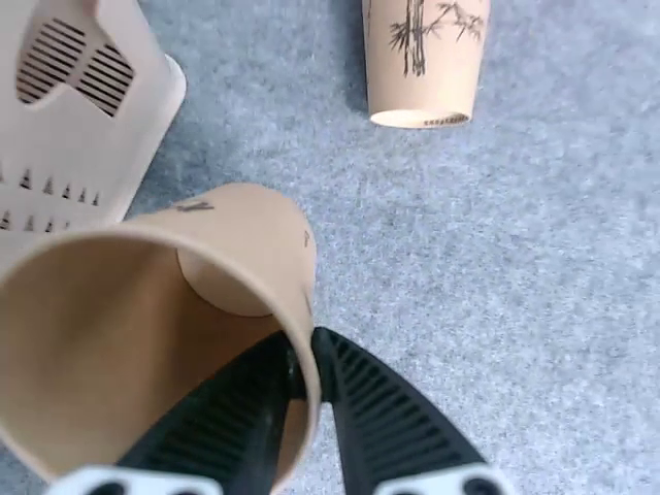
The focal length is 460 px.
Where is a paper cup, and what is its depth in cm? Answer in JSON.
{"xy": [423, 43], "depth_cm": 21.6}
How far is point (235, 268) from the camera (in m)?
0.099
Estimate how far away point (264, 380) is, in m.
0.106
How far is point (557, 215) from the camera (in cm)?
28.5
